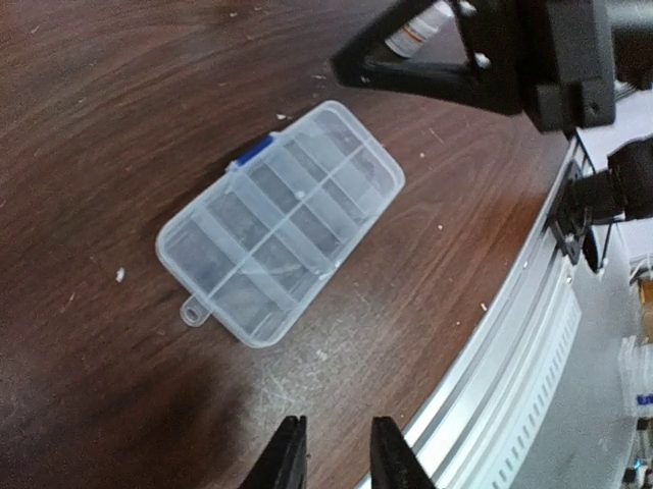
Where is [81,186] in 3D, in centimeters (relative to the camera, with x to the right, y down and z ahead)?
(-11.4, -3.0, 12.3)

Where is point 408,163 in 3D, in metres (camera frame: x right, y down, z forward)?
(0.050, -0.063, 0.228)

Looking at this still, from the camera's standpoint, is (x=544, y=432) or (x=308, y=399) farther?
(x=544, y=432)

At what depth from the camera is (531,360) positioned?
252 mm

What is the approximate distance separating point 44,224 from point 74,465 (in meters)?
0.103

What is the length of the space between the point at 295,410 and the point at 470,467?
0.463 feet

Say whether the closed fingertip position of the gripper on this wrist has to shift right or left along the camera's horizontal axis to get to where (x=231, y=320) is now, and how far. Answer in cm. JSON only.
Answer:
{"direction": "left", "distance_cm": 4.5}

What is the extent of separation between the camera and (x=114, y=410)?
0.111 meters

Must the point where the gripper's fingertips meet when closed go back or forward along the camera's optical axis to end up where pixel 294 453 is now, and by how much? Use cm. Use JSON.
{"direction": "back", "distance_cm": 2.0}

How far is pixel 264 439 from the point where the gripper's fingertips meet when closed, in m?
0.065

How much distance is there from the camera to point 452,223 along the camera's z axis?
23.7 cm

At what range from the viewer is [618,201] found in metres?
0.298

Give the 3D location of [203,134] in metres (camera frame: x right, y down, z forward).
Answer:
(-0.067, -0.061, 0.159)

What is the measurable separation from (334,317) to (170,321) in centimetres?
8.0

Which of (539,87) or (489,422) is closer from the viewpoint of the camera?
(539,87)

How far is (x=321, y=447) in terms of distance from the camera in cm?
15.2

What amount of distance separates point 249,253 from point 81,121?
0.109 metres

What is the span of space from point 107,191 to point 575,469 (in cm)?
48.5

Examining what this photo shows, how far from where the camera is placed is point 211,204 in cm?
15.2

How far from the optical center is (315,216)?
0.588 feet

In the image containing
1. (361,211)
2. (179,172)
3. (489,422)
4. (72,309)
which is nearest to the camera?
(72,309)

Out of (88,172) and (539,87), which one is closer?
(539,87)

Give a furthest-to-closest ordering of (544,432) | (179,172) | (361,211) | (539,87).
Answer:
(544,432), (361,211), (179,172), (539,87)

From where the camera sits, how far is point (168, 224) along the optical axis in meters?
0.127

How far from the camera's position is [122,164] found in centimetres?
13.5

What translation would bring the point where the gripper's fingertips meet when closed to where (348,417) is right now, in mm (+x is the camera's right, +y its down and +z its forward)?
(5, 30, 70)

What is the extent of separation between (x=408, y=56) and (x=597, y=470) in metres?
0.546
